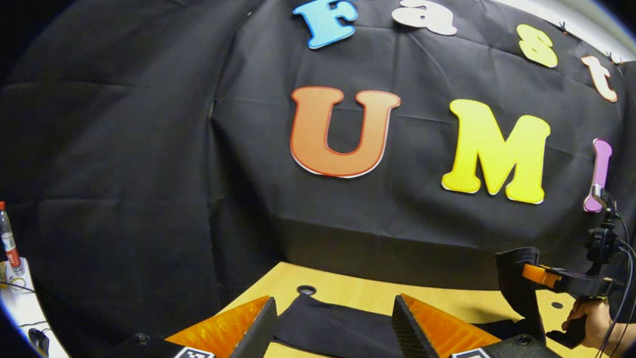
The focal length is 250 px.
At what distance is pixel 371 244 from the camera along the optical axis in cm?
63.5

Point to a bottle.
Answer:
(4, 237)

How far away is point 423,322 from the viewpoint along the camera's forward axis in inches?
3.56

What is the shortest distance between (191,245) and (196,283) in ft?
0.497

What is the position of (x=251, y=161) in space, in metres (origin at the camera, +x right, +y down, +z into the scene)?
(-0.209, -0.064, 0.732)

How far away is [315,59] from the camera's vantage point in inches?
26.97

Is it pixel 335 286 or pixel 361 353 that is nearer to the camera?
pixel 361 353

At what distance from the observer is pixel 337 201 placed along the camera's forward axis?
66.0cm

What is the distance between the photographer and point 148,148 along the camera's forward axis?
1.807 feet

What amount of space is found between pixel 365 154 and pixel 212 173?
49.7 centimetres

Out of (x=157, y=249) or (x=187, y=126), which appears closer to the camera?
(x=157, y=249)

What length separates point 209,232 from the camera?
0.740 metres

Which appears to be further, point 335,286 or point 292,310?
point 335,286

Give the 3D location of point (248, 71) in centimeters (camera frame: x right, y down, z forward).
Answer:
(-24.5, -42.4, 73.2)

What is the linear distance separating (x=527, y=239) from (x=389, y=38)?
0.818 metres

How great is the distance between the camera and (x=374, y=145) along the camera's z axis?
0.630 meters

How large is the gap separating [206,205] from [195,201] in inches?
1.81

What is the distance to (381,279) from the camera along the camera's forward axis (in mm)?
648
